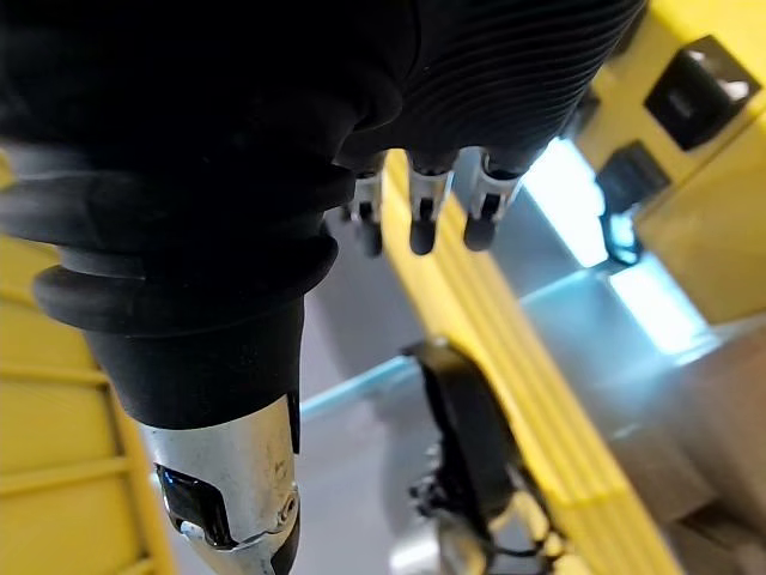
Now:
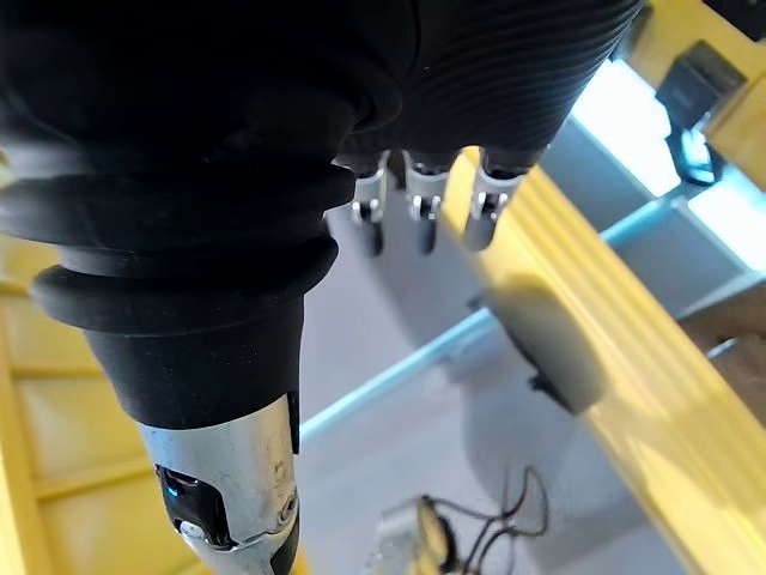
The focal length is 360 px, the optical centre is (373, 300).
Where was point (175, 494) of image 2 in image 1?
on the gripper
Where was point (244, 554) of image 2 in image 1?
on the gripper
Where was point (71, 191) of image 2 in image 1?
on the gripper
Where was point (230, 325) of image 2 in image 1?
on the gripper
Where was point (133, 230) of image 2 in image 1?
on the gripper
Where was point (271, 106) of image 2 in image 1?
on the gripper
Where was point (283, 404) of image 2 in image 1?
on the gripper
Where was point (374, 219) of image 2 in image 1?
on the gripper
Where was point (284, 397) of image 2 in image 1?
on the gripper
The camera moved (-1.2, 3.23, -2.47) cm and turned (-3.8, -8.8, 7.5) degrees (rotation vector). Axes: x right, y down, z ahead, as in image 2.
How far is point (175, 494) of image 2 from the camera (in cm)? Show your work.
Match in image 1: it moves with the camera, so can't triangulate
Depth ≈ 8.7 cm
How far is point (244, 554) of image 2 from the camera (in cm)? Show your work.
Match in image 1: it moves with the camera, so can't triangulate
Depth ≈ 9.4 cm
